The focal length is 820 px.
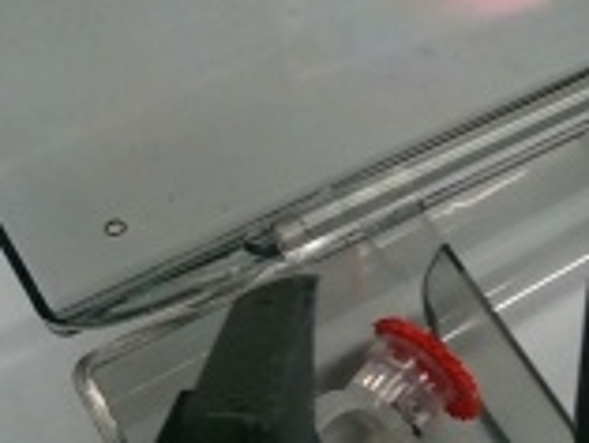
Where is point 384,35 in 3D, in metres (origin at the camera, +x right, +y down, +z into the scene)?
(0.018, -0.037, 0.164)

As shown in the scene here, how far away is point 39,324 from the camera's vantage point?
155 mm

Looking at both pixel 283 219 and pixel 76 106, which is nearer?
pixel 283 219

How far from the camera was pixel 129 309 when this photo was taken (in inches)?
4.40

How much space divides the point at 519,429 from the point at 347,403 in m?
0.033

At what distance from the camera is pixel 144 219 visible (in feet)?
0.416

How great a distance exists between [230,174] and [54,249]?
3.0 centimetres

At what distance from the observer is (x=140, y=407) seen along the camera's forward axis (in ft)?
0.465

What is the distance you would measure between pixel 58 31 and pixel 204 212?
0.066m

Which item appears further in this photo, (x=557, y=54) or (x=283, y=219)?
(x=557, y=54)

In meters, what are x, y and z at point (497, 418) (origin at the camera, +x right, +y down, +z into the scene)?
(0.037, 0.036, 0.142)

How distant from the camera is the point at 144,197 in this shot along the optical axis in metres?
0.132

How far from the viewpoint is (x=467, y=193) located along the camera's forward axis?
12.5cm

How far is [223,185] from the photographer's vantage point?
0.434 ft

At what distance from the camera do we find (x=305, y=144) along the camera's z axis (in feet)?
0.458

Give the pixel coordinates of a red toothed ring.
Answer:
(422, 369)

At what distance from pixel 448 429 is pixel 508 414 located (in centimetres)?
1.2
